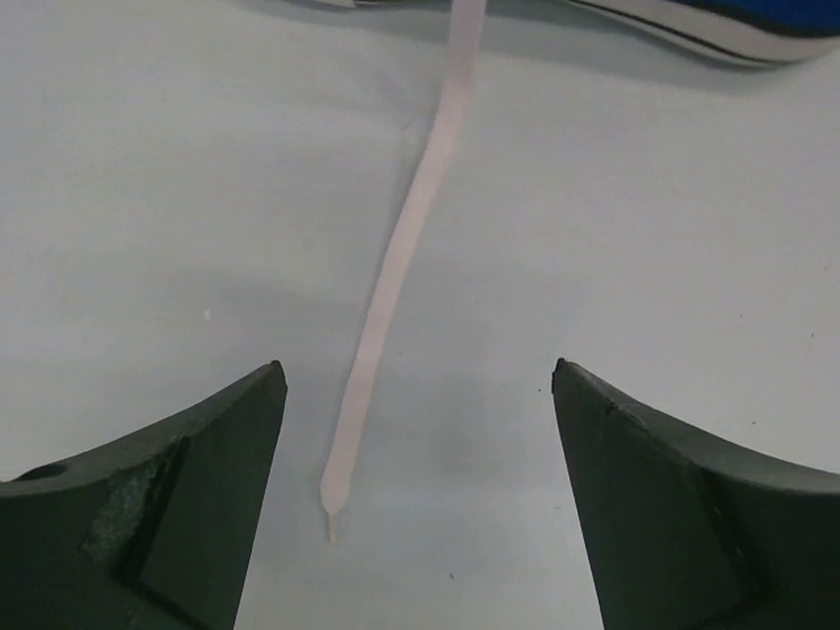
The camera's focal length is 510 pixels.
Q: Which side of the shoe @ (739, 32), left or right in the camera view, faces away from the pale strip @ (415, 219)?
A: Right.
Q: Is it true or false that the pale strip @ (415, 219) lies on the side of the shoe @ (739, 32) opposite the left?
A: False.
